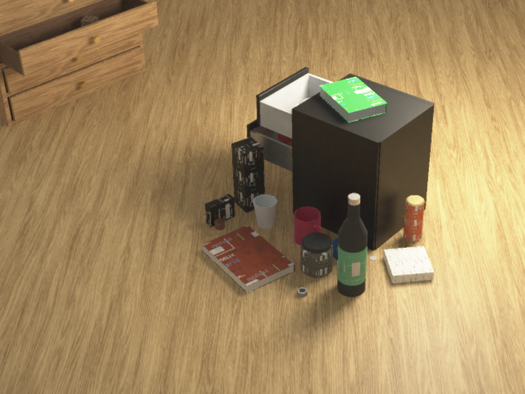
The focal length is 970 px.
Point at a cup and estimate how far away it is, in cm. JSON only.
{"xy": [265, 210], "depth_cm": 282.0}
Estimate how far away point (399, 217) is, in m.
2.812
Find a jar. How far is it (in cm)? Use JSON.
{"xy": [317, 254], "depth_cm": 262.8}
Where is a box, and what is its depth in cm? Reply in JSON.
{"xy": [248, 172], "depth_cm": 286.5}
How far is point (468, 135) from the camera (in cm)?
327.4
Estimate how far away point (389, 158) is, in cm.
263.5
